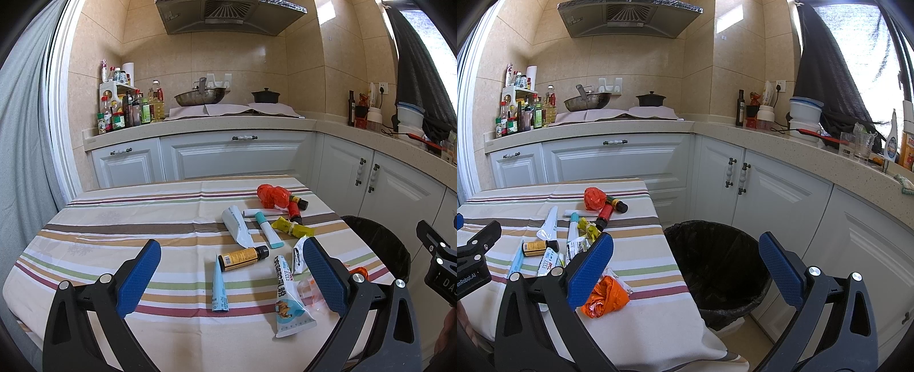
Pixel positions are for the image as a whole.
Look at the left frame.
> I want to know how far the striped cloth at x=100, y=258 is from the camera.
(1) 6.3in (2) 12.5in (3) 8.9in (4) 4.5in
3
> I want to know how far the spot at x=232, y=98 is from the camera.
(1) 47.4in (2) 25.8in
1
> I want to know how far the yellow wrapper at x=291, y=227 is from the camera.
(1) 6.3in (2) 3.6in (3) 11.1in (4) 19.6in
3
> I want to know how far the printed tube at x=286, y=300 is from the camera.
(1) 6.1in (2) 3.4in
1
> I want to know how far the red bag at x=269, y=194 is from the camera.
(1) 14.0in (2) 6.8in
1
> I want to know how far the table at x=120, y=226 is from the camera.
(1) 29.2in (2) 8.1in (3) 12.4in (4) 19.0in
3
